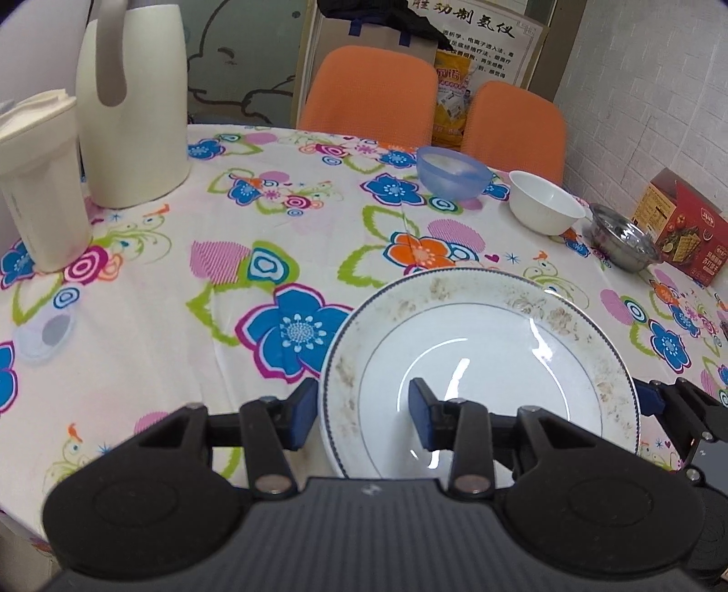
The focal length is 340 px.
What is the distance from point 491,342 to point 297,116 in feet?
4.516

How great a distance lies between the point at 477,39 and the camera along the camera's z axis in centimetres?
102.3

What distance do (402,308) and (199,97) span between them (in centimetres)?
161.8

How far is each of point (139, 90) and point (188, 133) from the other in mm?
263

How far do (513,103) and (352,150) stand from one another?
711 millimetres

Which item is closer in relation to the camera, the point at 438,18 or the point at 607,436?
the point at 607,436

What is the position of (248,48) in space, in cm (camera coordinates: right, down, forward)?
(-54.5, -108.5, 106.8)

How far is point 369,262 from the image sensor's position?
0.282 metres

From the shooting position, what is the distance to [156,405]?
0.510 feet

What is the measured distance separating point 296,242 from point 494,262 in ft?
0.630

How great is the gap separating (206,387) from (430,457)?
127 millimetres

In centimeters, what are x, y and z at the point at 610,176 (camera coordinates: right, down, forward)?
(76.8, -41.5, 85.8)

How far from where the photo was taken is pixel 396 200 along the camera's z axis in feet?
1.226

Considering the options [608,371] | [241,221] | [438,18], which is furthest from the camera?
[438,18]

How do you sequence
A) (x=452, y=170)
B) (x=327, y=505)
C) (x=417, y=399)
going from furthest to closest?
(x=452, y=170), (x=417, y=399), (x=327, y=505)

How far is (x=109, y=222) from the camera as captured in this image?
25.1 centimetres

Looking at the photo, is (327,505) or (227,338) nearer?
(327,505)

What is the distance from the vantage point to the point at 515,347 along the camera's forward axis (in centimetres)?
19.2

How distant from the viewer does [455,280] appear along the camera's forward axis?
0.639 feet

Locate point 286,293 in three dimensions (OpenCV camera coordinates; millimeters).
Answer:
(-64, -7, 237)

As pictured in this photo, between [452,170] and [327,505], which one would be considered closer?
[327,505]

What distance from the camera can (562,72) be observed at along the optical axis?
3.485 ft

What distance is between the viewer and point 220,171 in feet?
1.158
